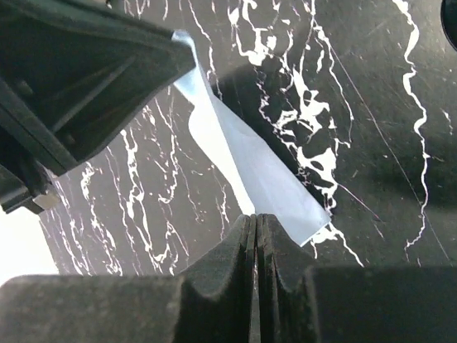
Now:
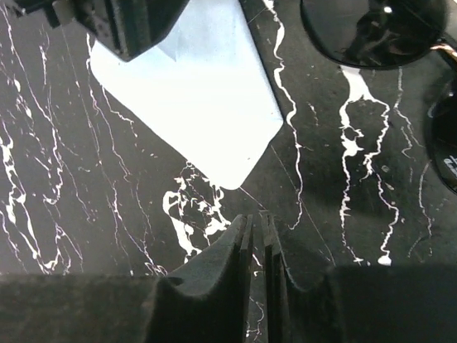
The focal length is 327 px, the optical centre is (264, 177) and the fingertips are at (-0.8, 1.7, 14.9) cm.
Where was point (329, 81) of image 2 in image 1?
out of view
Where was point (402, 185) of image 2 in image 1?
out of view
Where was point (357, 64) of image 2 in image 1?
out of view
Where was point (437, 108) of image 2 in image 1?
out of view
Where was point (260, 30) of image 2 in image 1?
[390, 34]
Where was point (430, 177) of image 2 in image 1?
out of view
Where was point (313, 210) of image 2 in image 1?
[439, 225]
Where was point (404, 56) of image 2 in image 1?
out of view
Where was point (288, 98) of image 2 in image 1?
[418, 105]
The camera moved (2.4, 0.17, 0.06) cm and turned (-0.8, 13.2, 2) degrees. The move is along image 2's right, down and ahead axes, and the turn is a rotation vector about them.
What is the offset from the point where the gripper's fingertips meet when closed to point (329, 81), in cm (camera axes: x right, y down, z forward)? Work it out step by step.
In image 1: out of view, so can't triangulate
Estimated depth: about 16.5 cm
Right of the camera = (x - centre x) * depth / focal length = (329 - 264) * 16.5 / 327 = 3.3 cm
Down from the camera = (y - centre y) * depth / focal length = (81 - 177) * 16.5 / 327 = -4.8 cm
From the fingertips = (right, down, depth) - fingertips = (3.3, -4.8, 16.5) - (-0.8, 1.7, 14.9) = (4.1, -6.5, 1.6) cm
If I closed now, would that point be between the fingertips? no
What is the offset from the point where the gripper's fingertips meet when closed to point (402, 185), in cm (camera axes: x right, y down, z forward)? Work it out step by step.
In image 1: out of view, so can't triangulate
Estimated depth: about 16.8 cm
Right of the camera = (x - centre x) * depth / focal length = (402 - 264) * 16.8 / 327 = 7.1 cm
Down from the camera = (y - centre y) * depth / focal length = (185 - 177) * 16.8 / 327 = 0.4 cm
From the fingertips = (right, down, depth) - fingertips = (7.1, 0.4, 16.8) - (-0.8, 1.7, 14.9) = (7.9, -1.3, 1.9) cm
If I closed now, would that point be between the fingertips? no
